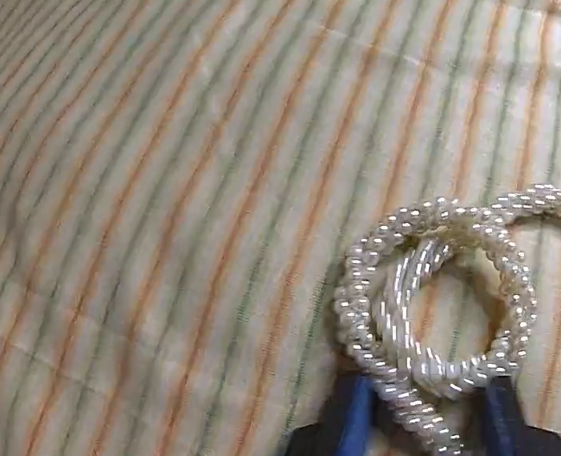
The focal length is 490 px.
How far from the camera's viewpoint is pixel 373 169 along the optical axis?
136 mm

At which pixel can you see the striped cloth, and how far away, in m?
(100, 206), 0.138 m

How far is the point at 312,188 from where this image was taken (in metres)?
0.135

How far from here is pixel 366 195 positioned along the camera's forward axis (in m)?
0.133

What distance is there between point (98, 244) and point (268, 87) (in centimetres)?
6.8

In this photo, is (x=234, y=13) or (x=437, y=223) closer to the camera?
(x=437, y=223)

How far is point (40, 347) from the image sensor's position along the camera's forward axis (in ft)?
0.407

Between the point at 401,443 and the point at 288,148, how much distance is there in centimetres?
8.5

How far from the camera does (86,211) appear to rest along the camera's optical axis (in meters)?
0.138

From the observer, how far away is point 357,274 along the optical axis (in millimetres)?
122

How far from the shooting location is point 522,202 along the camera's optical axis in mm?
128

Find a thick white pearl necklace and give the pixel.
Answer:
[506,271]

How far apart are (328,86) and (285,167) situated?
3.1cm

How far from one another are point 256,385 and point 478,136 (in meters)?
0.095

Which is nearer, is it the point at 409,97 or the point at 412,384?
the point at 412,384

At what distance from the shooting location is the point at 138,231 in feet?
0.442

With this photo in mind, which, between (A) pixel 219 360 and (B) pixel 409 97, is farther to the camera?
(B) pixel 409 97

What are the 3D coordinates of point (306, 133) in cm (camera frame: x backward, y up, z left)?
(-14.2, 2.7, -0.7)

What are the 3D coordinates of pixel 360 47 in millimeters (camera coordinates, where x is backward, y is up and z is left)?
(-154, 59, -24)
